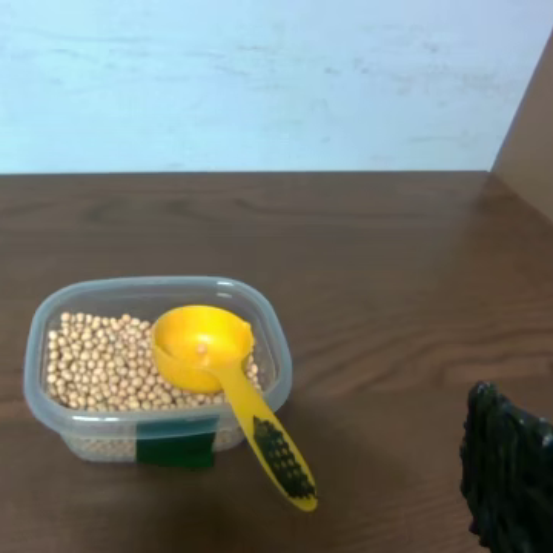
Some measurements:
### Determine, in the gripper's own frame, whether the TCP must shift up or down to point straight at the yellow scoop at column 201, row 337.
Down

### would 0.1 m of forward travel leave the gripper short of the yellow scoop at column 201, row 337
Yes

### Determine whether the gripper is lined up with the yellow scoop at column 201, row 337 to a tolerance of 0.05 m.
No

